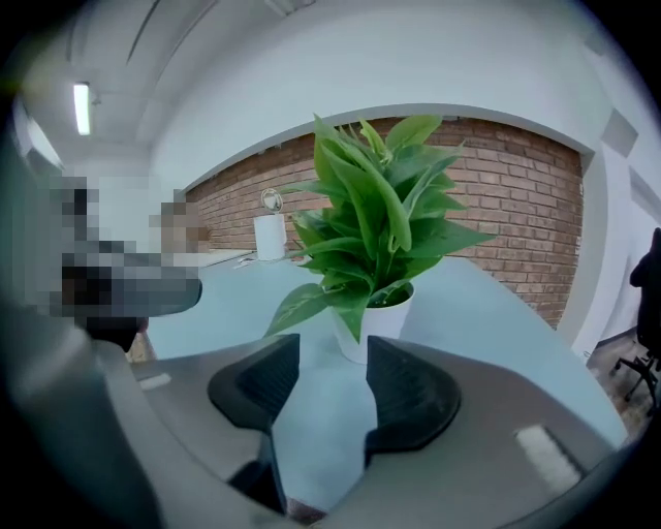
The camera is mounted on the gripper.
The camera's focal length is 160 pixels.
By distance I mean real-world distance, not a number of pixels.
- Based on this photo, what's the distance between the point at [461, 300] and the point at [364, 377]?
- 27.7 centimetres
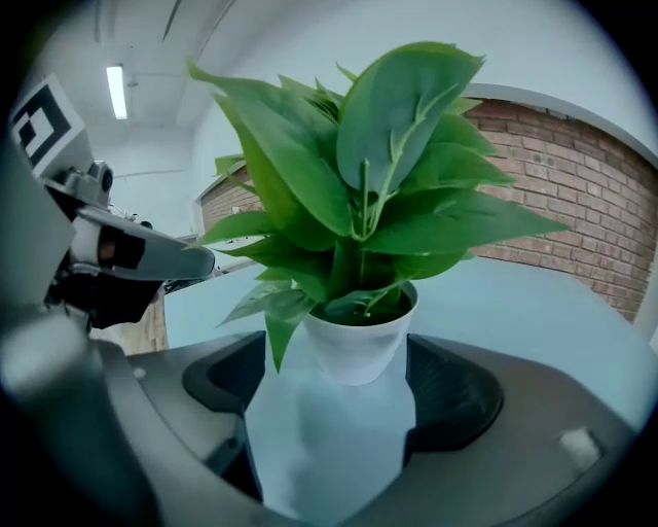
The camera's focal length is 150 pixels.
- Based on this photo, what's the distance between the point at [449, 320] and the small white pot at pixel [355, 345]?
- 19.7 centimetres
